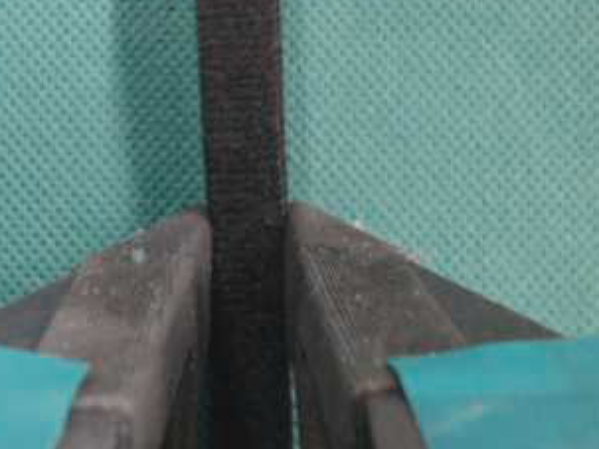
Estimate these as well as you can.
Looking at the spot at (447, 432) and the spot at (242, 347), what sits nearer the lens is the spot at (447, 432).
The depth gap between the spot at (507, 448) and the farther spot at (588, 70) is 6.6 centimetres.
The camera is separated from the Velcro @ (242, 20) by 14.6 centimetres.
The spot at (483, 198) sits 14.2 centimetres from the camera.
The spot at (426, 97) and the Velcro @ (242, 20) are 2.3 centimetres apart.
The range from the camera to the spot at (62, 175) is 13.6 centimetres.
The spot at (426, 97) sits 14.2 centimetres from the camera.
